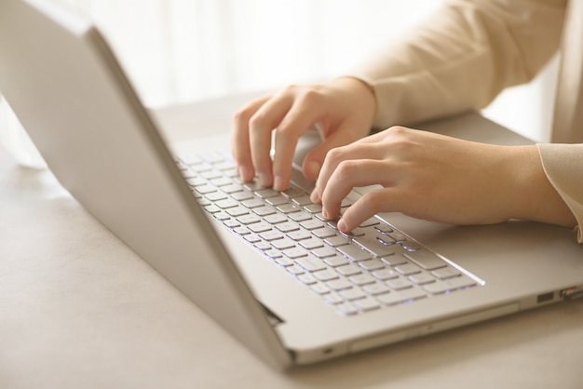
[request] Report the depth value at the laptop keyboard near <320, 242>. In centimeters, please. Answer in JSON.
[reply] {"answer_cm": 111.3}
